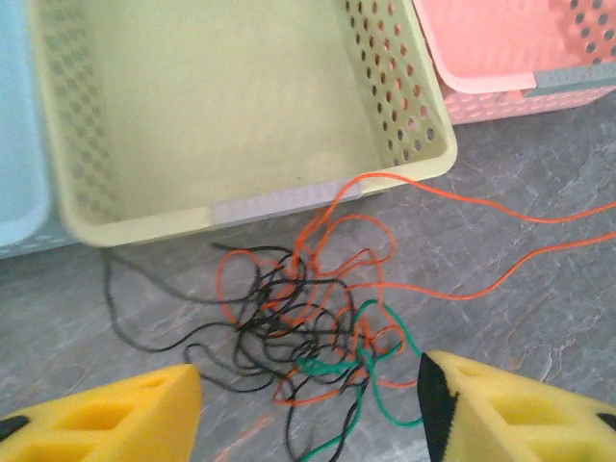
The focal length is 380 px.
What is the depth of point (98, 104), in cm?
25.4
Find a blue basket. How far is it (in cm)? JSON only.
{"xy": [31, 228], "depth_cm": 16.8}
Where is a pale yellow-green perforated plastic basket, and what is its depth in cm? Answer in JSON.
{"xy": [199, 115], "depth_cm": 27.6}
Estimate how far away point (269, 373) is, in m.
0.25
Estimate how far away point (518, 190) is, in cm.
31.5
